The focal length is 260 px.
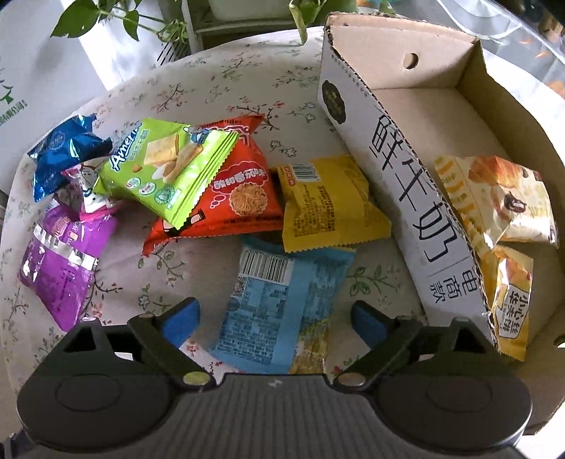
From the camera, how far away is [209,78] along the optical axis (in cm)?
25.3

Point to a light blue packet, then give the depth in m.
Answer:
(275, 304), 0.141 m

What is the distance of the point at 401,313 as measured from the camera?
5.96 inches

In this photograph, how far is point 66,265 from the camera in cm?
14.3

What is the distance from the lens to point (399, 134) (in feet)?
0.397

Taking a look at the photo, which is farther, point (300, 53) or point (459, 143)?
point (300, 53)

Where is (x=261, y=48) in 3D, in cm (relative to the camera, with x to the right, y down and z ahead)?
(-1.7, -25.7, 28.1)

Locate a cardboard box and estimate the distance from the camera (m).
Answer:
(399, 170), 0.132 m

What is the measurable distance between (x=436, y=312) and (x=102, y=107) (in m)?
0.411

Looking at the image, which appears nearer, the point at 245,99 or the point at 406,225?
the point at 406,225

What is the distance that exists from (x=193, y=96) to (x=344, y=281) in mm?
236

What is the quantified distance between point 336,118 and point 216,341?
185 mm

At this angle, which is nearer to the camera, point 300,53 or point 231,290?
point 231,290

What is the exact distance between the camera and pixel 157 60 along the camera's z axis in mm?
377

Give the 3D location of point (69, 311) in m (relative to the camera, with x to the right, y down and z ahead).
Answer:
(-0.146, 0.050, 0.140)

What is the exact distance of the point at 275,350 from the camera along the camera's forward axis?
133mm

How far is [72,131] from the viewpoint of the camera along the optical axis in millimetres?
172

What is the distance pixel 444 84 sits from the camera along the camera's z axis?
0.695 feet
